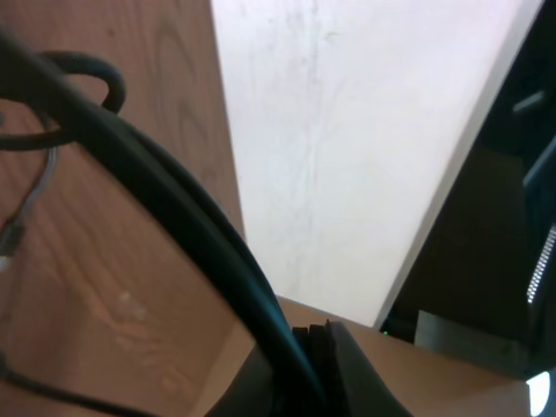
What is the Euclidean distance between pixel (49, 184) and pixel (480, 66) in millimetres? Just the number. 465
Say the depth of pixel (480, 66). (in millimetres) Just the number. 421
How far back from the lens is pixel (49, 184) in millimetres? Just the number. 341
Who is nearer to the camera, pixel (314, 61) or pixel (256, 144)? pixel (314, 61)
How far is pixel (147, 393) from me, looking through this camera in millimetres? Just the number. 657
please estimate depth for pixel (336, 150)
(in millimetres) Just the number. 596
